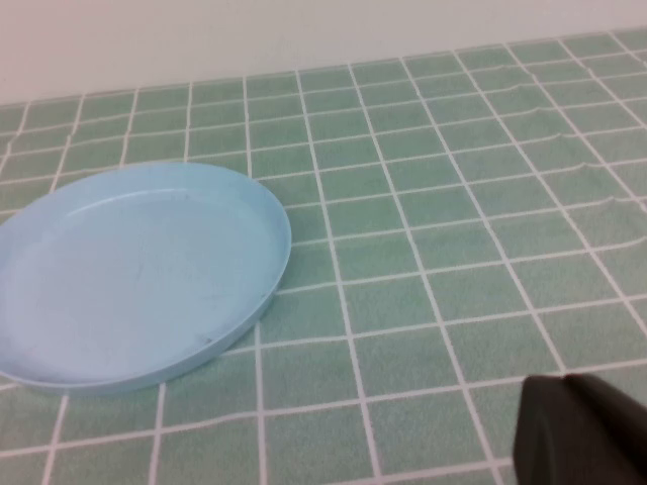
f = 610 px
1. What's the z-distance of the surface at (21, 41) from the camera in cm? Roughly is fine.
52 centimeters
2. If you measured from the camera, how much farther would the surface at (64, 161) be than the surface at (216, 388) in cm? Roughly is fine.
17 centimeters
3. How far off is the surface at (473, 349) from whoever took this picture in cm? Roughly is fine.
31 centimeters
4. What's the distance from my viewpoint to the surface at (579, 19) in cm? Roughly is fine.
57 centimeters
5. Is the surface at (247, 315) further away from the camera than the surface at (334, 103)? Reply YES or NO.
NO
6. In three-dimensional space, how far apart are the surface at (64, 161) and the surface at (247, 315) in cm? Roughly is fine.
23 centimeters
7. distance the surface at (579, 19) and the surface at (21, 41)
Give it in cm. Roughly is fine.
50 centimeters
